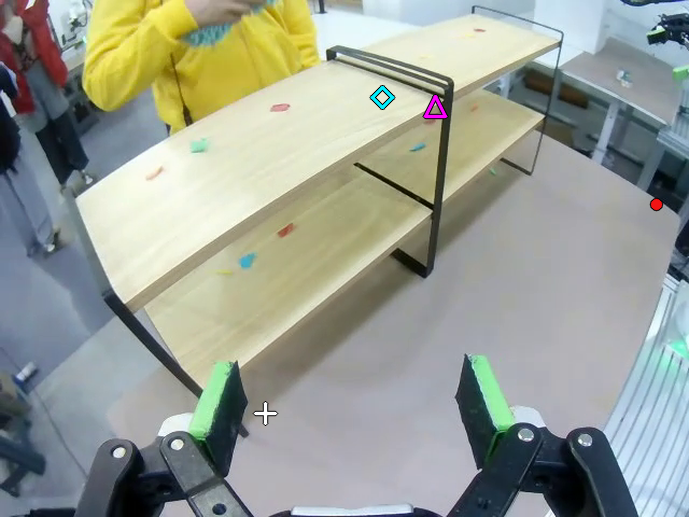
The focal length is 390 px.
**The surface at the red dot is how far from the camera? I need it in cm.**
77.9 centimeters.

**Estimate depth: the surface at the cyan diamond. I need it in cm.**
42.8 centimeters.

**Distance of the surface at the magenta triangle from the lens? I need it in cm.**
41.7 centimeters.

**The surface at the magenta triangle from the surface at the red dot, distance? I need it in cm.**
78.0 centimeters.

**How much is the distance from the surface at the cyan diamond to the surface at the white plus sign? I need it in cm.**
47.9 centimeters.

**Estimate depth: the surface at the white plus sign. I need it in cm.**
56.9 centimeters.

